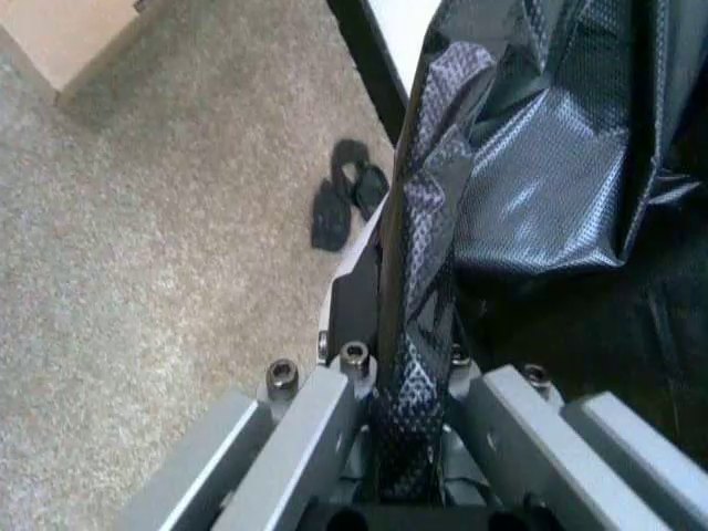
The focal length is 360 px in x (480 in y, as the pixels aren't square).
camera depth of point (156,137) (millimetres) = 304
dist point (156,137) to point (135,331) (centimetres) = 13
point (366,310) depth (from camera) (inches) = 5
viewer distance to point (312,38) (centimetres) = 40
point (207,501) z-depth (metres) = 0.07
